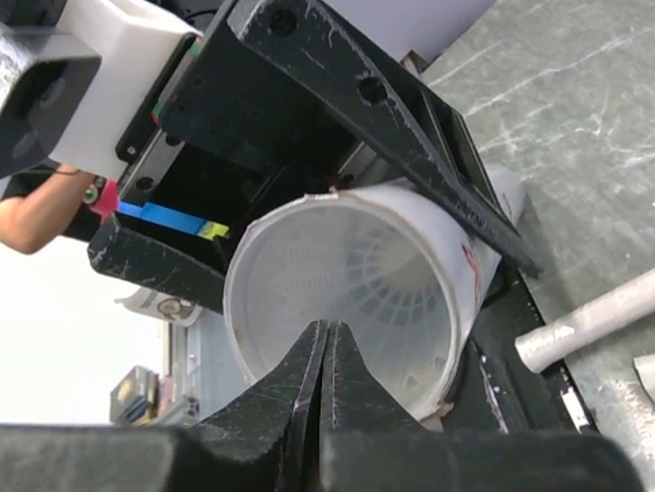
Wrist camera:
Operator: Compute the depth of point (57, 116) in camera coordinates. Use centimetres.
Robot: Around 16.1 centimetres
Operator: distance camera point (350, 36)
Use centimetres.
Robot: Around 15.8 centimetres
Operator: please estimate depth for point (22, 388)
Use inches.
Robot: Around 89.3 inches
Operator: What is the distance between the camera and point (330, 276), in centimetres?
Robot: Around 16.4 centimetres
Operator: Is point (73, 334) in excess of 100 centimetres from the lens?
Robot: Yes
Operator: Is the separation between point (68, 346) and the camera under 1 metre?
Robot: No
